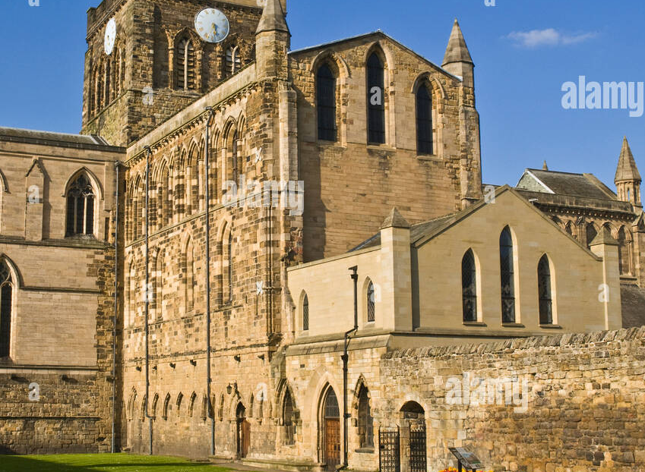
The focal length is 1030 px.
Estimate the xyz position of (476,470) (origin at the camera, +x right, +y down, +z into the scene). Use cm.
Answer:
(396, 605, 2679)

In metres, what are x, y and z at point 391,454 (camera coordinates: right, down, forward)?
(2.01, 6.40, 30.25)

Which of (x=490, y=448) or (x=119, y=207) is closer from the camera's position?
(x=490, y=448)

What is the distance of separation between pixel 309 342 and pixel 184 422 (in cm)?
1140

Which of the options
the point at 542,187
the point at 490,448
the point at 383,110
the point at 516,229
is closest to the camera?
the point at 490,448

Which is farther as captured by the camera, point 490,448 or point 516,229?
point 516,229

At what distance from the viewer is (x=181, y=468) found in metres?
36.3

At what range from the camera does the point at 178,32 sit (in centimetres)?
5685

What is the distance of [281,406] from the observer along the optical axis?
36261 millimetres

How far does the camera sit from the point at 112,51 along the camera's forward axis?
59608 mm

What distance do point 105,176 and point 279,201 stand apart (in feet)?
62.5

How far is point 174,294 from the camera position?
152ft

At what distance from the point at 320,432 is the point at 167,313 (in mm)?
15256

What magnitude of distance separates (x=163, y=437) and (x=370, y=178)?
15.9m

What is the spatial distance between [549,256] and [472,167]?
319 inches

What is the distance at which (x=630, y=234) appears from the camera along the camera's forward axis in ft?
210

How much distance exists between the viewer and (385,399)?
30750 mm

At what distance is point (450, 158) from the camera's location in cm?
4195

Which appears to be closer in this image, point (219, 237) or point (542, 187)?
point (219, 237)

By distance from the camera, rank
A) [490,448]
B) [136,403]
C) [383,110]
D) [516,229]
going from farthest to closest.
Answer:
[136,403], [383,110], [516,229], [490,448]

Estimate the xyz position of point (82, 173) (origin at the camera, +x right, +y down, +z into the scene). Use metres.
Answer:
(-12.58, -3.29, 53.28)

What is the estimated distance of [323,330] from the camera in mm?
34953

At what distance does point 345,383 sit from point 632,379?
11226 millimetres
